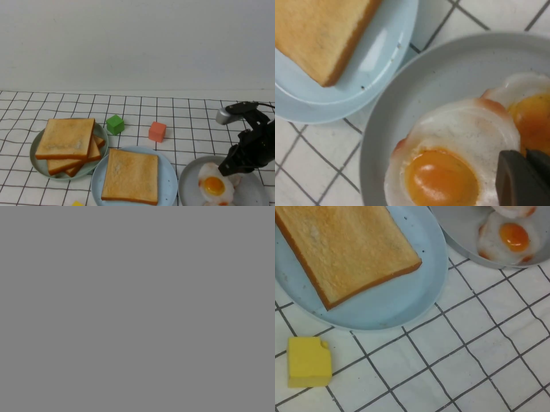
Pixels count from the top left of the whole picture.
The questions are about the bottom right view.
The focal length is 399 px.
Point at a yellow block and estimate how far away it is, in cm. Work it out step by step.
Position in the image: (308, 361)
Endpoints: (308, 336), (310, 387)
Span in the image = √((310 − 308)² + (387 − 336)²) = 51 px
Physical span ≈ 4.3 cm
Distance = focal length × physical span ÷ span in the image = 399 × 4.3 ÷ 51 = 33.6 cm
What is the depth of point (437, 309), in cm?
41.3
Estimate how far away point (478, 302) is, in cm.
42.9
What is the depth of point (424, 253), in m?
0.432
